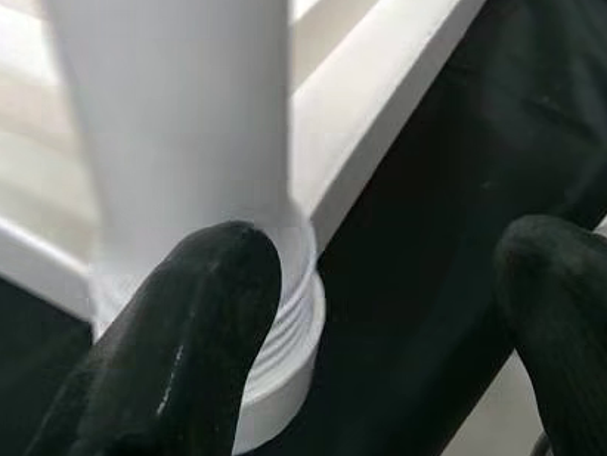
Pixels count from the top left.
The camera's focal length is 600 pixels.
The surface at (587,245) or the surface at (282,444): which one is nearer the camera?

The surface at (587,245)

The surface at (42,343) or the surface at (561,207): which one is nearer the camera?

The surface at (42,343)

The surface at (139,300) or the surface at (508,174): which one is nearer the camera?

The surface at (139,300)

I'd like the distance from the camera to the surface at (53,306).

0.180 metres

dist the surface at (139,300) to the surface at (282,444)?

0.109 metres

